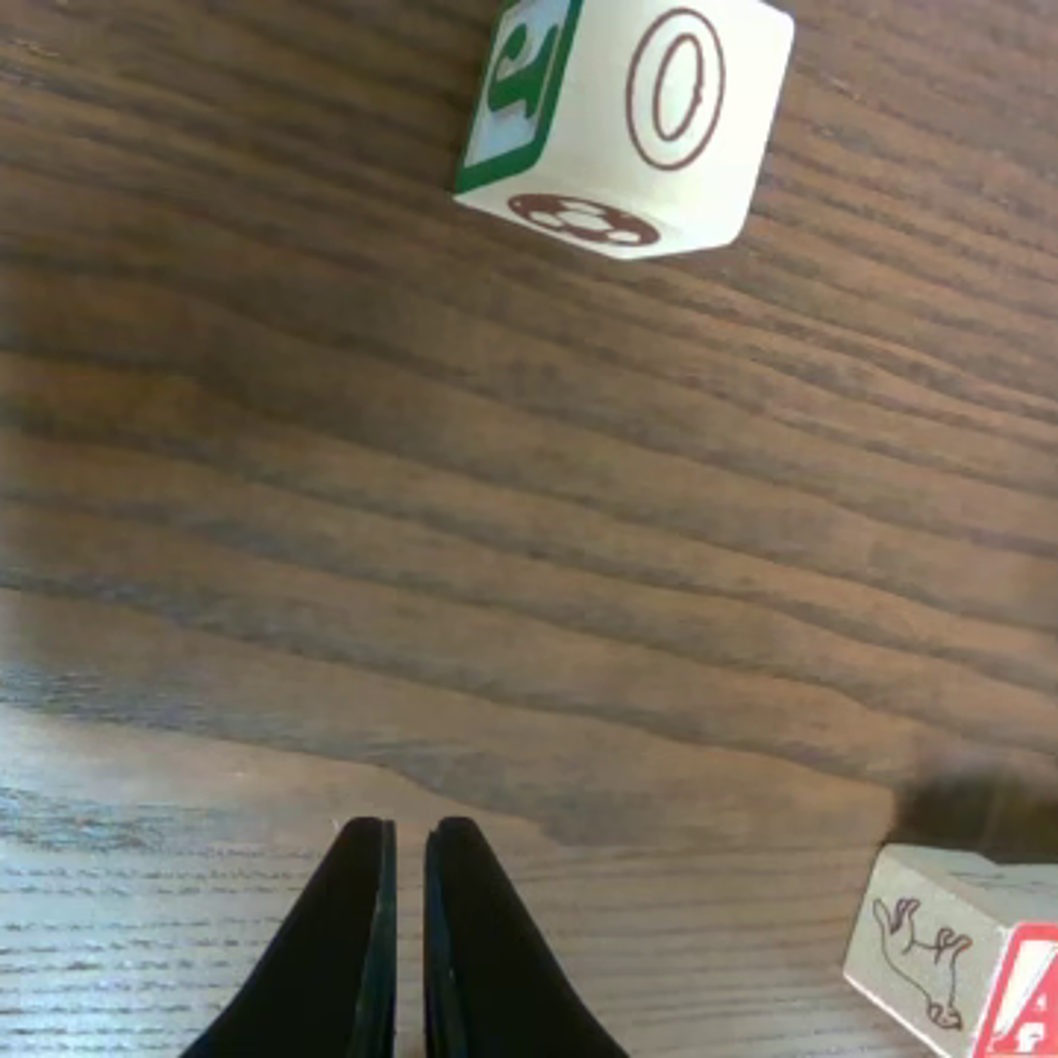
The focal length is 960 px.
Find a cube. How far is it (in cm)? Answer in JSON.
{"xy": [627, 98], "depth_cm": 11.6}
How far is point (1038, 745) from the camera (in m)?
0.20
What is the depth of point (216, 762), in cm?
14.3
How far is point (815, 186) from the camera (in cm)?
16.3
